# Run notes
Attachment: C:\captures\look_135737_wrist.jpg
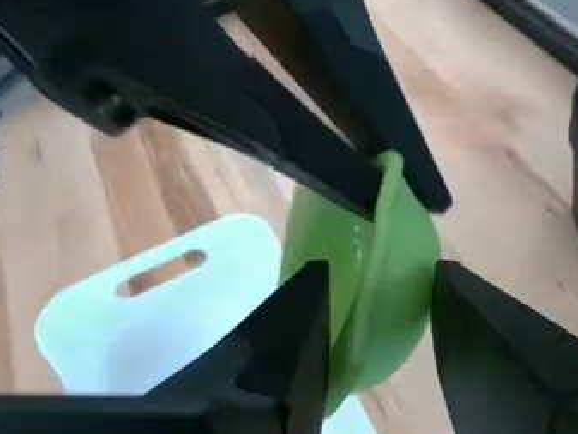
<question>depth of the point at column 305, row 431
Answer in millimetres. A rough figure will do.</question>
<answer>74 millimeters.</answer>
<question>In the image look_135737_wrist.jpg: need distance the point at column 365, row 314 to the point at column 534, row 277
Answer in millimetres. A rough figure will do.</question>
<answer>283 millimeters.</answer>
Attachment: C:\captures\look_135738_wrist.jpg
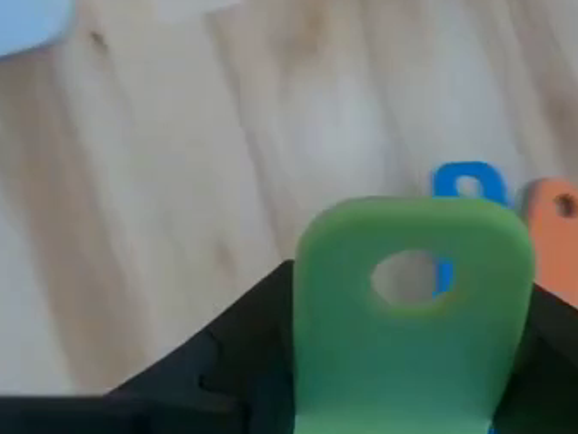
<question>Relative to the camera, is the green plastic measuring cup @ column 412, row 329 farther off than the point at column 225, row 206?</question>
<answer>No.</answer>
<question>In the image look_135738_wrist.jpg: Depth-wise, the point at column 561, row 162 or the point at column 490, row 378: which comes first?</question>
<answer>The point at column 490, row 378.</answer>
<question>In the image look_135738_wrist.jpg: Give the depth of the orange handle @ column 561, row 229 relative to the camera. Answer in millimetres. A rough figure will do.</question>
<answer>209 millimeters.</answer>
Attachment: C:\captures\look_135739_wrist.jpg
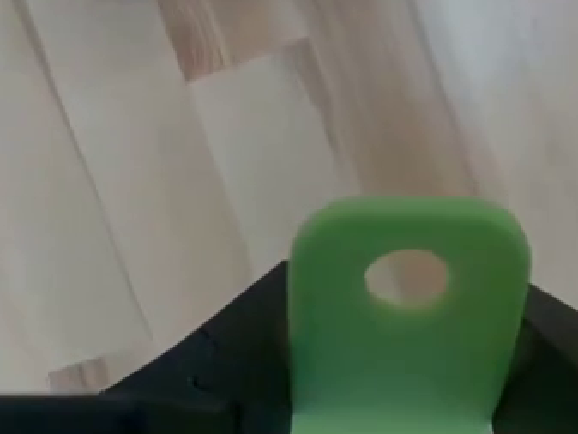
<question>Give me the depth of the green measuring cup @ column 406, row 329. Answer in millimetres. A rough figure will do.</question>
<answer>79 millimeters.</answer>
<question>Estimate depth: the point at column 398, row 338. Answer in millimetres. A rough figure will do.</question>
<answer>80 millimeters.</answer>
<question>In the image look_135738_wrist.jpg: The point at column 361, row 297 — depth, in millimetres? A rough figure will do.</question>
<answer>77 millimeters.</answer>
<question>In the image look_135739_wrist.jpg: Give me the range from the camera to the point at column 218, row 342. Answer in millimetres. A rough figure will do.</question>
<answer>72 millimeters.</answer>
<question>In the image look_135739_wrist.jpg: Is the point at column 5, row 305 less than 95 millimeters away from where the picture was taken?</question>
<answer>No.</answer>
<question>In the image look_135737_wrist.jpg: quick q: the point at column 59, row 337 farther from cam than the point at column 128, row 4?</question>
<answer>Yes.</answer>
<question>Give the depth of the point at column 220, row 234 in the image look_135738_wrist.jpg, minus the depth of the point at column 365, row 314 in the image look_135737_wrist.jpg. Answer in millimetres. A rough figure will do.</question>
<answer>160 millimeters.</answer>
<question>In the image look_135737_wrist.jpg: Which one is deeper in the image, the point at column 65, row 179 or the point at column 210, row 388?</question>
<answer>The point at column 65, row 179.</answer>
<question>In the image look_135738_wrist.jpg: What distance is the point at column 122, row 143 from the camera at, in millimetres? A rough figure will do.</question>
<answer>270 millimeters.</answer>
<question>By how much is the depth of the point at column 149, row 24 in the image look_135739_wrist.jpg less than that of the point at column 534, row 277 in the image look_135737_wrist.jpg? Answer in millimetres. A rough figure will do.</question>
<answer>166 millimeters.</answer>
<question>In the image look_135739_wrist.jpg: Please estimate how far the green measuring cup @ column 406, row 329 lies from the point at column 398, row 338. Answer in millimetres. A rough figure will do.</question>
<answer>2 millimeters.</answer>
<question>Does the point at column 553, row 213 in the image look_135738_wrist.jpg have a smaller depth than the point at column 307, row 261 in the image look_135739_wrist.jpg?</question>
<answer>No.</answer>
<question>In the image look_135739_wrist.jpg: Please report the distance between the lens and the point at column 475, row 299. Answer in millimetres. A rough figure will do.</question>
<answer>76 millimeters.</answer>
